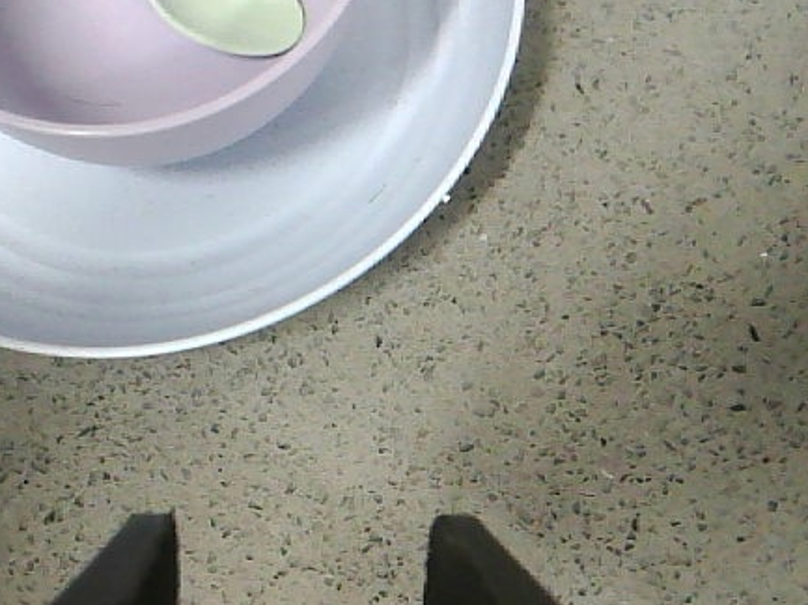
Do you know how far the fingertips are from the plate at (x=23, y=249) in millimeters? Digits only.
175
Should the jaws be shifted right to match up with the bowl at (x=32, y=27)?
no
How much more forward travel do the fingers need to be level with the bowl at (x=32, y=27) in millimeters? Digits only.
195
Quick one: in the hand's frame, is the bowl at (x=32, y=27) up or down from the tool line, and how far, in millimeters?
up by 64
